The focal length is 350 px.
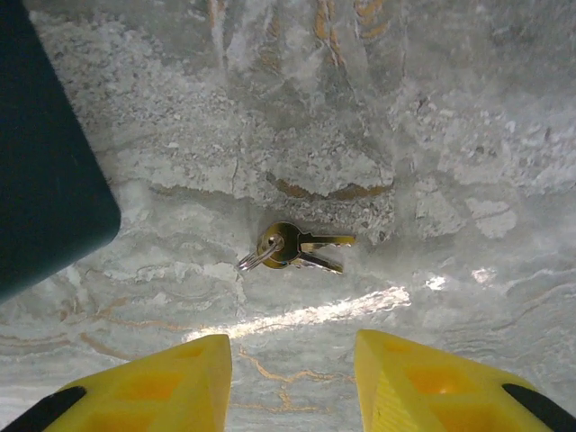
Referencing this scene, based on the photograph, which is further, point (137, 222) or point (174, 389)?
point (137, 222)

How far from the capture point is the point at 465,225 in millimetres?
111

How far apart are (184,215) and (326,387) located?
0.085 meters

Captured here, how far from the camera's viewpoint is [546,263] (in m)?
0.112

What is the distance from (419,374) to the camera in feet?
0.235

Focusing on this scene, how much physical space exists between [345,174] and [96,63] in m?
0.087

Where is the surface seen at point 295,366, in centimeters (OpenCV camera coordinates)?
(0.2, 5.8, 13.5)

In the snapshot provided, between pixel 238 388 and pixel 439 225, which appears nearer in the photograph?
pixel 439 225

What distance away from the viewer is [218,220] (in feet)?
0.399

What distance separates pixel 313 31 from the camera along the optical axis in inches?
3.99

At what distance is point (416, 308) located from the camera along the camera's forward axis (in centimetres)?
12.2

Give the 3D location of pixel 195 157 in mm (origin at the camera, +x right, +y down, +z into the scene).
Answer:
(-31, -20, 116)

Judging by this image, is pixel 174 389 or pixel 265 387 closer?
pixel 174 389

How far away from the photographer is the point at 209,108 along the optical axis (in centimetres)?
11.1

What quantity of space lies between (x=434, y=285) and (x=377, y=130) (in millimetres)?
56

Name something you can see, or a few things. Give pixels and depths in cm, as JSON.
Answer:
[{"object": "keys", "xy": [286, 246], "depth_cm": 11.9}]

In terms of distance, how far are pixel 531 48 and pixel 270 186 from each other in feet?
0.275

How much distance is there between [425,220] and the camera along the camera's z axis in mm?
113
